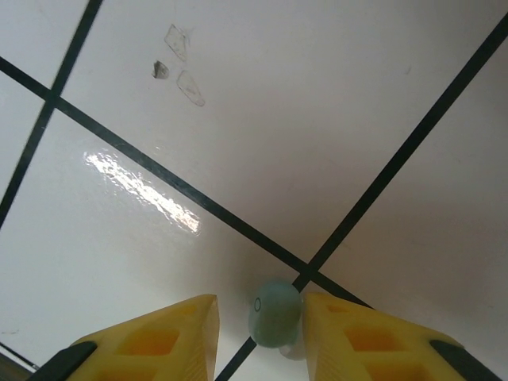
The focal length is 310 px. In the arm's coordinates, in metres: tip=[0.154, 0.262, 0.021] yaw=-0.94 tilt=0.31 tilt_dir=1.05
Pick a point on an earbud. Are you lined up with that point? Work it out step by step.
Earbud: at (275, 315)
Where the gripper would land: (262, 302)
Offset right in the picture ≈ 0.004 m
Offset up in the picture ≈ -0.003 m
Picture right, in the arm's axes = (cos(yaw), sin(yaw)) = (cos(-0.94), sin(-0.94)) = (0.590, -0.808)
Picture up, in the arm's axes = (-sin(yaw), cos(yaw)) = (0.808, 0.590)
Move = offset right · picture right + offset up · picture up = 0.004 · (0.590, -0.808) + (-0.003) · (0.808, 0.590) = (0.000, -0.005) m
New position = tip + move = (0.154, 0.262) + (0.000, -0.005) = (0.154, 0.257) m
Distance to move = √(0.000² + (-0.005)²) = 0.005 m
Lined up (within 0.02 m)? 0.005 < 0.02, so yes
